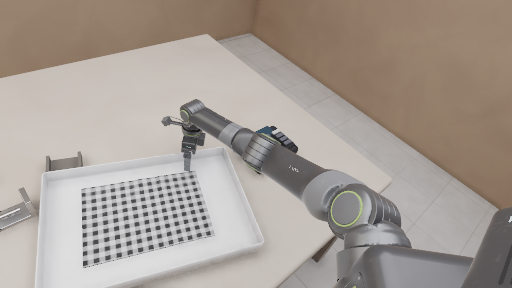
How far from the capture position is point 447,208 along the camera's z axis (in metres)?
2.250

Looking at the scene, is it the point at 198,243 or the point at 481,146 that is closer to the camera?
the point at 198,243

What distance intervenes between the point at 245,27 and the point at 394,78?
1692mm

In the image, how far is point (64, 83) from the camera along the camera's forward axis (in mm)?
1332

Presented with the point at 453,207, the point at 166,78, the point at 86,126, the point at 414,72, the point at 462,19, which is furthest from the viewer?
the point at 414,72

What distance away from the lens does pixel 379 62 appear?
2.591m

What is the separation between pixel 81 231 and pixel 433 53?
7.868 feet

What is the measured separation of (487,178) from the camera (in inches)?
91.39

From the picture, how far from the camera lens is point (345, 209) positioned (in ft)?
1.761

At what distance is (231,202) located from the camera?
3.516 ft

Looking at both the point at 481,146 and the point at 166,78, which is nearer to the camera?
the point at 166,78

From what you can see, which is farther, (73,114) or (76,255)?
(73,114)

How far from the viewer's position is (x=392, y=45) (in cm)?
246.3

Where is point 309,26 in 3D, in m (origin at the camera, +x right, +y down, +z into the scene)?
(0.495, -1.087, 2.956)

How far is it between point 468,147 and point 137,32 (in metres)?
2.720

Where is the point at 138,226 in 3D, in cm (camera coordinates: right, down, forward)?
(-34.8, 24.4, 94.5)

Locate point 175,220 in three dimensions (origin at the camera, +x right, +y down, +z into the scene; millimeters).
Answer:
(-247, 235, 982)

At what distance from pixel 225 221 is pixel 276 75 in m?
2.242

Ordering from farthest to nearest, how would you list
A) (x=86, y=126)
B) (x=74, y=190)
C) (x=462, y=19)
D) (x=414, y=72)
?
(x=414, y=72)
(x=462, y=19)
(x=86, y=126)
(x=74, y=190)

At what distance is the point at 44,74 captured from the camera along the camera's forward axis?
1.348 metres

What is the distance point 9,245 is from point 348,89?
2654mm

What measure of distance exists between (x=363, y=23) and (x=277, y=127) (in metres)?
1.663

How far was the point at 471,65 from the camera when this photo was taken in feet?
6.987
